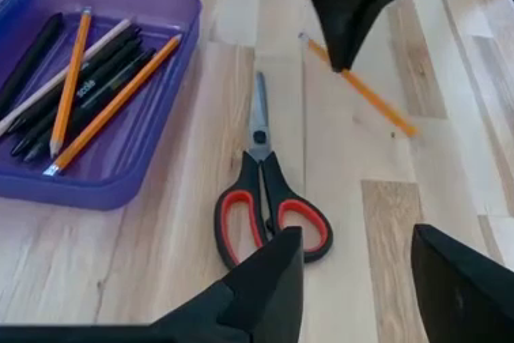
Operator: Which way should the gripper move sideways to back away from the orange pencil located at (70, 87), left or right, from the camera's view?
Robot: right
Operator: Cutting the photo along a vertical line between the scissors located at (257, 158) and the orange pencil located at (70, 87), which half, left or right, would the orange pencil located at (70, 87) end up in?
Robot: left
